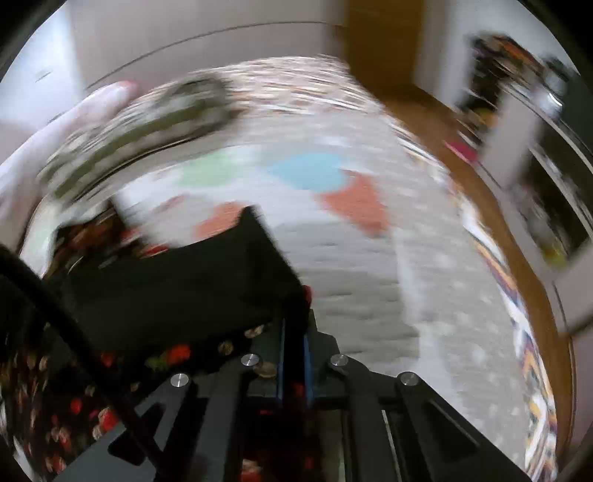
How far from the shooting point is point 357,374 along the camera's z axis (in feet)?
0.235

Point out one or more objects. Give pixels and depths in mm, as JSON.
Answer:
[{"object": "bedspread", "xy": [370, 260], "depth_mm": 188}]

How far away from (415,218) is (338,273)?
4.24 inches

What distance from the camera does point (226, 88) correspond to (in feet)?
0.975

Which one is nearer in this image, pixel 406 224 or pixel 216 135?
pixel 406 224

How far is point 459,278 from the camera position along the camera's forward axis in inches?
6.73

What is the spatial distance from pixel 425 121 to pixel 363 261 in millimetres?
2083

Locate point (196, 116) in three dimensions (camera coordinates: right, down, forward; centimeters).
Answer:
(-15.2, -21.8, 28.7)

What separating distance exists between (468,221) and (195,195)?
0.328 meters

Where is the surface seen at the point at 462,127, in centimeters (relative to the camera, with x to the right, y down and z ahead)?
(149.5, -112.3, 134.7)

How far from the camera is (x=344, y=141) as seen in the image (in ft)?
0.966

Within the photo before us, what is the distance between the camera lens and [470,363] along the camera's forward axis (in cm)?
12.9

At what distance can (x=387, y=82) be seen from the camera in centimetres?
185.4

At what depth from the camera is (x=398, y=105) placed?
167.3cm

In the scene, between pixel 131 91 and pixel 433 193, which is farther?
pixel 131 91

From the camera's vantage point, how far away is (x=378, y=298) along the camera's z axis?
0.168 m

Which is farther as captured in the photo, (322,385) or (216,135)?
(216,135)

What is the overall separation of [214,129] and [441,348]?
42.9cm
